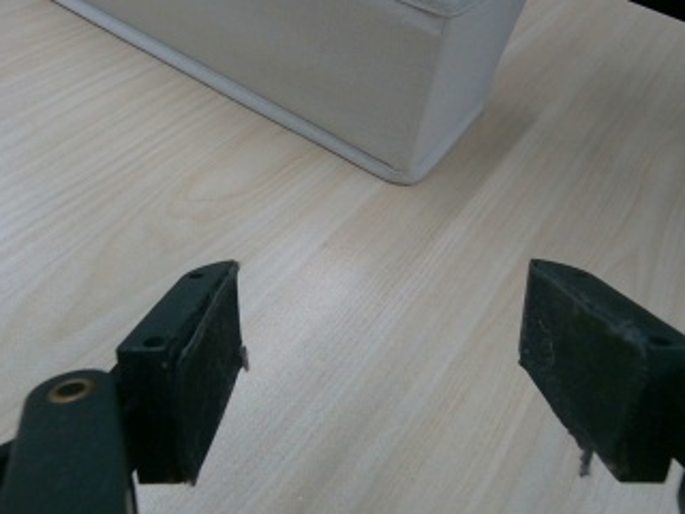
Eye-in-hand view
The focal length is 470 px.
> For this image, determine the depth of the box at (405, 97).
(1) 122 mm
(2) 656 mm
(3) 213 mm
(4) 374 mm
3
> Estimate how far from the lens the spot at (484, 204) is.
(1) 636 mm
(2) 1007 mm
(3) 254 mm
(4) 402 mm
3
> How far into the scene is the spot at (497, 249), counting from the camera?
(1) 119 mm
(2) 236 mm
2
